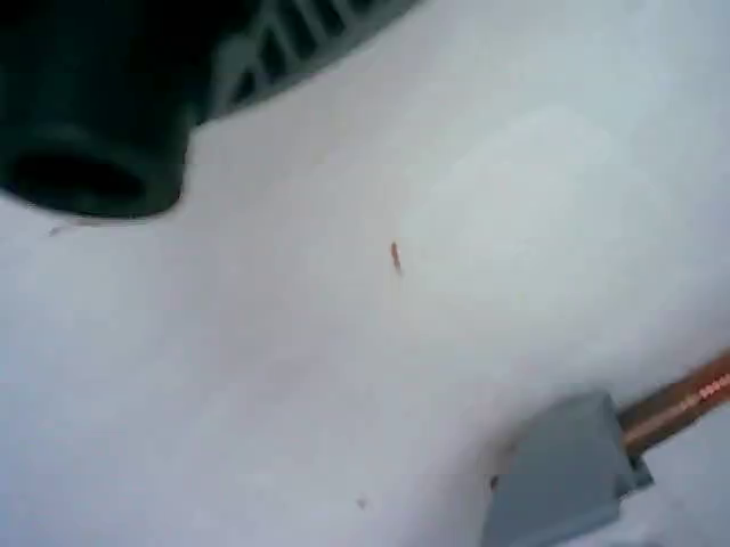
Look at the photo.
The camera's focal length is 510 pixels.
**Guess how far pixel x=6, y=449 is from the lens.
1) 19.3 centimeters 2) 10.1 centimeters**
1) 19.3 centimeters

